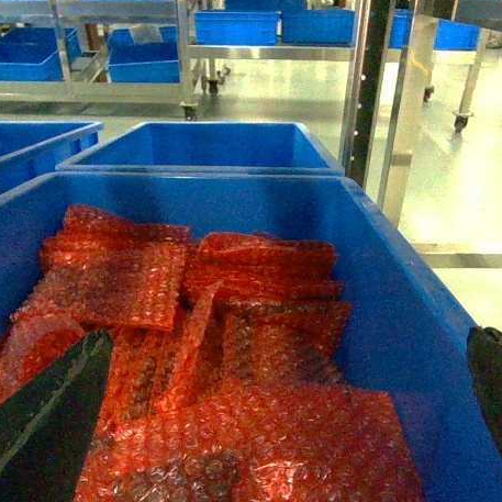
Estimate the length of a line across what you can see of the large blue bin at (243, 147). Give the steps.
Actual span ~ 34.7 cm
Opposite edges: (95, 146), (327, 149)
Apparent span = sqrt((327 - 95)**2 + (149 - 146)**2) = 232 px
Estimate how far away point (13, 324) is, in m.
0.387
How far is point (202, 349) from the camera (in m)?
0.314
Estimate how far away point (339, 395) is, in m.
0.264
